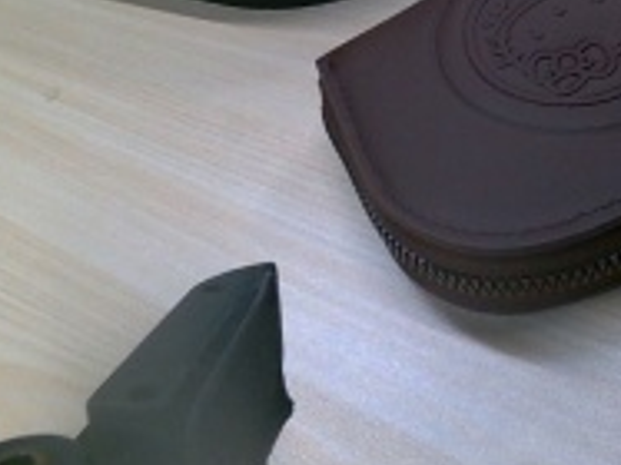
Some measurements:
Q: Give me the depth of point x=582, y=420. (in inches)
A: 5.1 in
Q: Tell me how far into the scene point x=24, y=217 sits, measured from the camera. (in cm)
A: 22.5 cm
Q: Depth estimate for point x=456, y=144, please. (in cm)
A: 14.4 cm
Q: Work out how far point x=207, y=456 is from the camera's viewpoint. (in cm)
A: 7.5 cm
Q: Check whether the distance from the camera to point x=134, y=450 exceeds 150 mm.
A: No
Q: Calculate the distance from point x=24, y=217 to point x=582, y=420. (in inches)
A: 6.6 in
